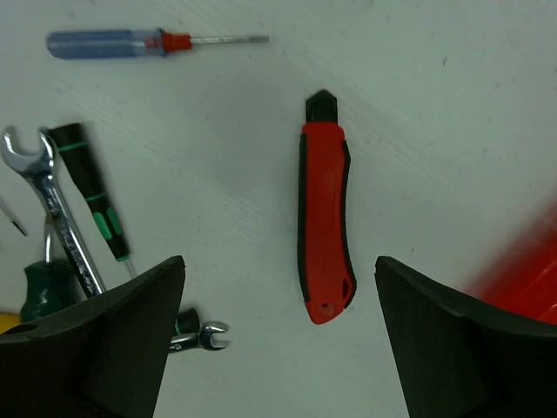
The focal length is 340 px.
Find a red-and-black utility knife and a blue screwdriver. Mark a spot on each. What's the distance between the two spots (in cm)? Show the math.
Red-and-black utility knife: at (325, 235), depth ≈ 23.0 cm
Blue screwdriver: at (131, 43), depth ≈ 20.1 cm
Difference across the image ≈ 16.5 cm
Depth difference = 23.0 - 20.1 = 2.9 cm
Distance = √(difference across the image² + depth difference²) = √(16.5² + 2.9²) = 16.8 cm
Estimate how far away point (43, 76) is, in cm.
21.4
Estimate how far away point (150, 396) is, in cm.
11.0
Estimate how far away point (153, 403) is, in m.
0.114
